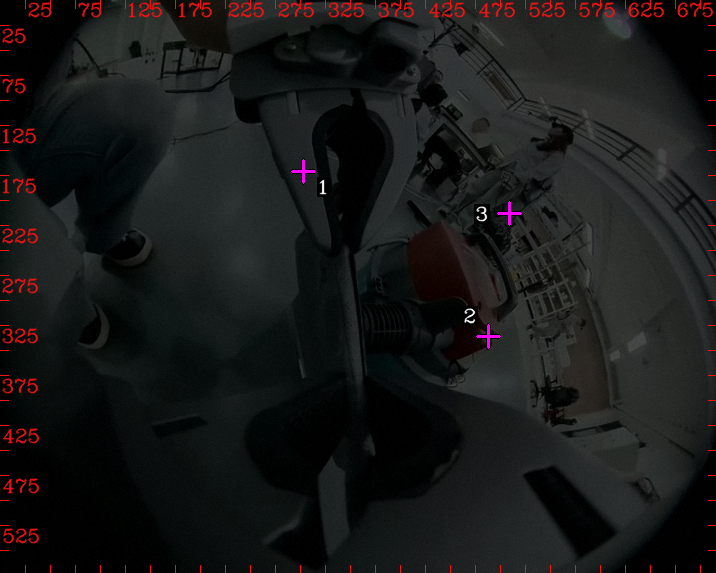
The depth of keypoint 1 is 0.09 meters.
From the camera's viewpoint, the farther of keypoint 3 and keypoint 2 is keypoint 3.
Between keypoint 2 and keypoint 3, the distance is 1.86 meters.
